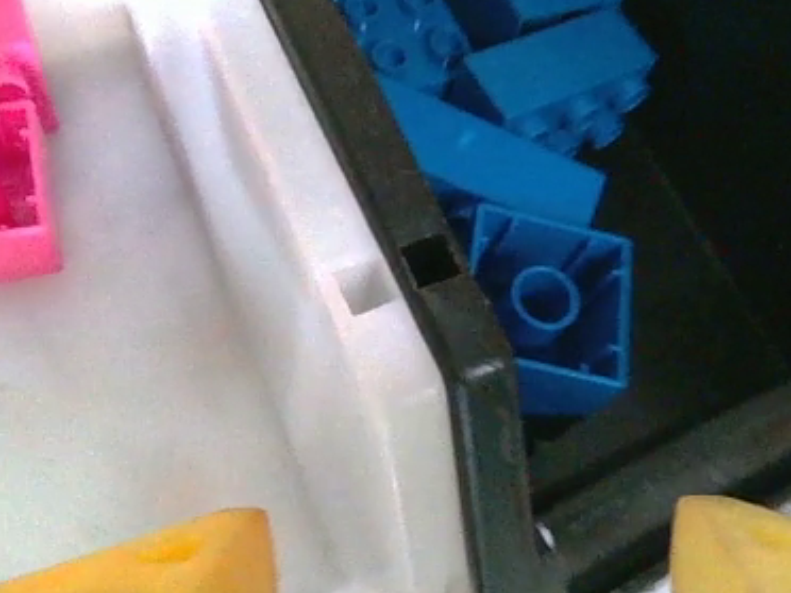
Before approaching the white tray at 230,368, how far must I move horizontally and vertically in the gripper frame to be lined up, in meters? Left 0.052 m and down 0.032 m
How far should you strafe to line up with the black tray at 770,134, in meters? Right 0.071 m
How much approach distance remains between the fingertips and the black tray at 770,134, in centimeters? 11.6 cm
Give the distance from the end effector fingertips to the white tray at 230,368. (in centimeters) 10.2 cm
